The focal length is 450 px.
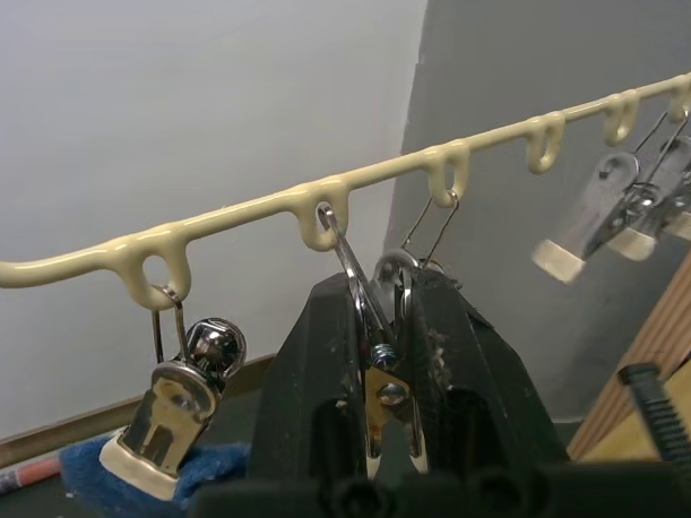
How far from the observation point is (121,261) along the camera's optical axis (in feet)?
0.319

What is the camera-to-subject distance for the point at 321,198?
112 millimetres

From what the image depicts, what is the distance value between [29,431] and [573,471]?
1100 millimetres

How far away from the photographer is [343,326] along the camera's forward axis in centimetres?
7.8

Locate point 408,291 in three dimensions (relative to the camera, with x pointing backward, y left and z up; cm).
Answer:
(-8.7, -1.3, -0.6)

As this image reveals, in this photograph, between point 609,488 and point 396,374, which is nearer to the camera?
point 609,488

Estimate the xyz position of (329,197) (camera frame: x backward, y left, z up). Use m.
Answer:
(-0.113, 0.004, 0.015)

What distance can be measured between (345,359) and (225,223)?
2.02 inches

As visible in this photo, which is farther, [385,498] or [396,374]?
[396,374]

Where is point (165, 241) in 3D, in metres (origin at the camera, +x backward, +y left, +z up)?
(-0.099, 0.040, 0.004)

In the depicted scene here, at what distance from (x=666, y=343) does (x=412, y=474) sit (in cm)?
51.6

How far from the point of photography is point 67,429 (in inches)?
35.60

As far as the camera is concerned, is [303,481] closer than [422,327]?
Yes

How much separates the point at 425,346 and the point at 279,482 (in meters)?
0.030

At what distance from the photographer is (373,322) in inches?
3.47

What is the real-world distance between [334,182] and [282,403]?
0.211ft

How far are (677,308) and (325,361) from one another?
498 millimetres

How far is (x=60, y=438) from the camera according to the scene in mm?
907

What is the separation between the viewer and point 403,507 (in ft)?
0.161

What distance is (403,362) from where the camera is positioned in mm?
84

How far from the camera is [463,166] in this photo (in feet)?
0.453
